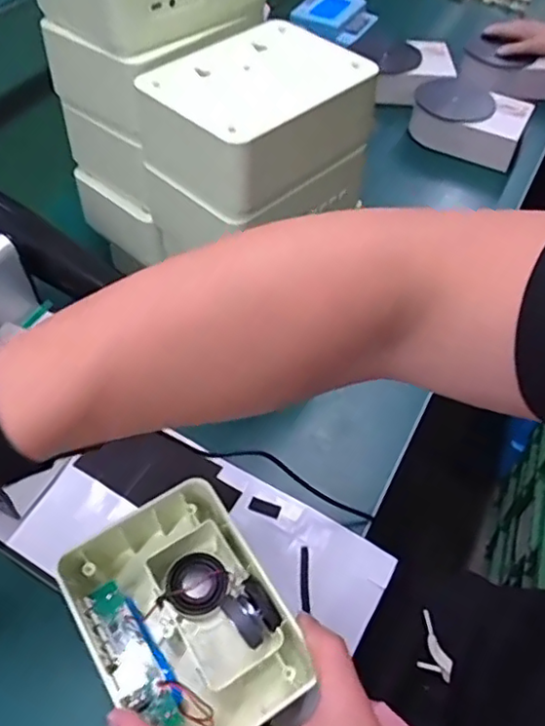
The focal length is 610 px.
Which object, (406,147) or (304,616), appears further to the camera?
(406,147)

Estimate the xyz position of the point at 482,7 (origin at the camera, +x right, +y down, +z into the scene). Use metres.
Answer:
(0.349, -0.592, 1.022)

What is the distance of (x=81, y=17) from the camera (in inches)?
16.01

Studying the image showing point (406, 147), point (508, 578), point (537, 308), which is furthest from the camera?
point (508, 578)

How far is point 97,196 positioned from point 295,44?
195 mm

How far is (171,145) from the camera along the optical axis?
1.325 ft

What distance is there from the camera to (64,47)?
429 mm

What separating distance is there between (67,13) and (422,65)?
529 millimetres

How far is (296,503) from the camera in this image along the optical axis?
450 mm

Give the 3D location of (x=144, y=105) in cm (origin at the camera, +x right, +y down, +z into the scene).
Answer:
(-8.2, -16.6, 39.8)

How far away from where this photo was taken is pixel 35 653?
390 millimetres

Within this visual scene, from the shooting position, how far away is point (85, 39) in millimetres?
417

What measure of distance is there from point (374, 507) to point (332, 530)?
48mm

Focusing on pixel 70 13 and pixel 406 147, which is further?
pixel 406 147

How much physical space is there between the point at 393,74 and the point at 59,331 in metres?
0.684

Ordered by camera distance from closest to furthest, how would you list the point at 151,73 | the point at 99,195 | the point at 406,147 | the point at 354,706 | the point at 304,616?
the point at 354,706 < the point at 304,616 < the point at 151,73 < the point at 99,195 < the point at 406,147

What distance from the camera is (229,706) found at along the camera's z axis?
36.3 centimetres

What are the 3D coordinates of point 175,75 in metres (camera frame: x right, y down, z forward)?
(-0.063, -0.186, 0.401)

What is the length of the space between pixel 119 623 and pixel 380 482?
215 millimetres

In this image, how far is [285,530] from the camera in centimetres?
44.0

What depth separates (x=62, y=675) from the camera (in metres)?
0.386

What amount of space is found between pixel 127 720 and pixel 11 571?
0.150 meters

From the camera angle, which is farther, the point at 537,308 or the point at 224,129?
the point at 224,129
